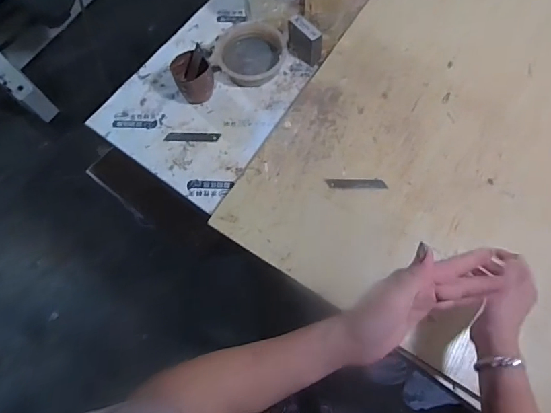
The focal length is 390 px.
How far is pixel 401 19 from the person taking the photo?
795 millimetres

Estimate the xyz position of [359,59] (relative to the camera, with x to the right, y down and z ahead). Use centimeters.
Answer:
(15.8, -27.6, 74.8)

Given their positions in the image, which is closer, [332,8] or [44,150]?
[332,8]

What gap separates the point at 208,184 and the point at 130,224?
0.845 metres

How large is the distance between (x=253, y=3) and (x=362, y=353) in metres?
0.634

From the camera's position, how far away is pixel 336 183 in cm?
66.3

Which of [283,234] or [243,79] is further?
[243,79]

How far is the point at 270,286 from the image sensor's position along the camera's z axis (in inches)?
53.64

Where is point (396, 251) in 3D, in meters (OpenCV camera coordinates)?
(0.191, 0.072, 0.618)

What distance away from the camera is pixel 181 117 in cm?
73.7

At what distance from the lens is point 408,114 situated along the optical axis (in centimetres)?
69.9

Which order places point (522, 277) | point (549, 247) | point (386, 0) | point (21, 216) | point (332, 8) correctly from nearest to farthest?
1. point (522, 277)
2. point (549, 247)
3. point (332, 8)
4. point (386, 0)
5. point (21, 216)

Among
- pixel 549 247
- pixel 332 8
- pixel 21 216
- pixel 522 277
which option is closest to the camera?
pixel 522 277

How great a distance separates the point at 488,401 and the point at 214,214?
0.455 m

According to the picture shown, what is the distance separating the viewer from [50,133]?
1672 mm

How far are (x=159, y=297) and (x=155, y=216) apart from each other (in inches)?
12.31

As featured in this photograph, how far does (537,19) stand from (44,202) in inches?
69.33

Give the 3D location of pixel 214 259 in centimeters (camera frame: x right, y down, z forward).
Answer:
(-21.8, 19.3, 141.9)

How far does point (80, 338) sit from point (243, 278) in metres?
0.676

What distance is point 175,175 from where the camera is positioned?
27.40 inches

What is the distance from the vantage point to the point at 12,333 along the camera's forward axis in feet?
4.896

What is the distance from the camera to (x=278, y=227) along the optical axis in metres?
0.647

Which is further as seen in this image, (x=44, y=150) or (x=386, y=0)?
(x=44, y=150)
